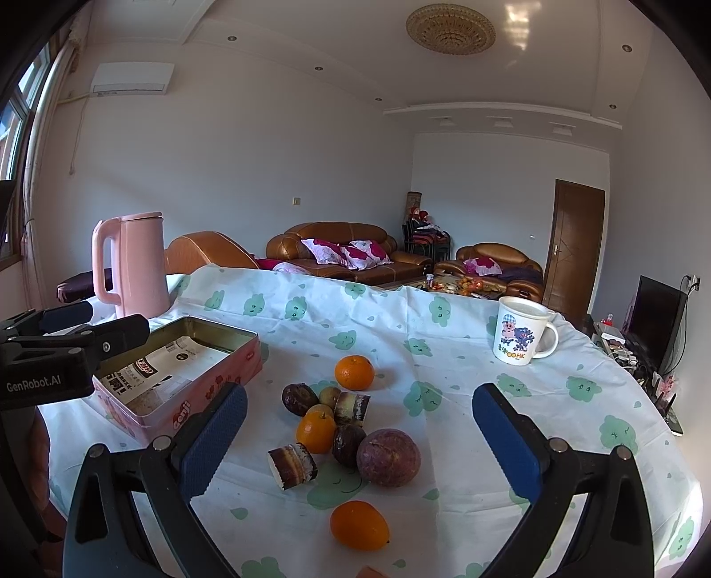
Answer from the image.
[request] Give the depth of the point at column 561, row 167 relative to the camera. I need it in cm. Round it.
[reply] About 297 cm
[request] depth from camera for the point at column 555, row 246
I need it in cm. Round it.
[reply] About 334 cm
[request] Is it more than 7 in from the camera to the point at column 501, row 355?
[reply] Yes
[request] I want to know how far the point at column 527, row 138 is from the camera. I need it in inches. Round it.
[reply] About 126 in
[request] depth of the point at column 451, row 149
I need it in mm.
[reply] About 4055 mm
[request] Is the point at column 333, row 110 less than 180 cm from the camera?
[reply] No
